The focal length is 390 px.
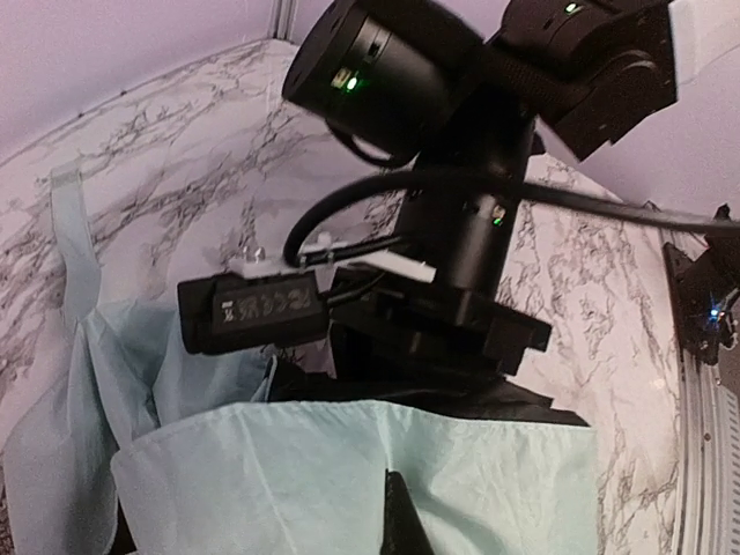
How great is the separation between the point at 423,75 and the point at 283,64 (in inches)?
18.37

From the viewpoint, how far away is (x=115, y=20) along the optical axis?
0.324 metres

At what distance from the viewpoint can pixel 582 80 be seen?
0.122 metres

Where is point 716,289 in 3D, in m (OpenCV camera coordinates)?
(0.398, 0.005, 0.339)

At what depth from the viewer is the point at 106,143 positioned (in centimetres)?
31.4

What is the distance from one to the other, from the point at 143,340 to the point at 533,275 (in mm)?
310

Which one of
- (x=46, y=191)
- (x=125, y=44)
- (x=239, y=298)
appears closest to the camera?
(x=239, y=298)

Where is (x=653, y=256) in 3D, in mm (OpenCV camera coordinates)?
(366, -39, 427)

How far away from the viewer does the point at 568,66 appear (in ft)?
0.398

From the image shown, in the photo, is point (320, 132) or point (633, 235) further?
point (633, 235)

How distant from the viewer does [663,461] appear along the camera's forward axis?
9.48 inches

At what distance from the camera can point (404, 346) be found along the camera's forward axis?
143 mm

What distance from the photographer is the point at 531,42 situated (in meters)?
0.135

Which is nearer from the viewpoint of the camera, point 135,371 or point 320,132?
point 135,371

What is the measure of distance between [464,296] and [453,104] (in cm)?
7.8

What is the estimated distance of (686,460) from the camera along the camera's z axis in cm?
24.8

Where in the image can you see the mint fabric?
[267,474]

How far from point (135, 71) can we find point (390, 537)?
22.85 inches
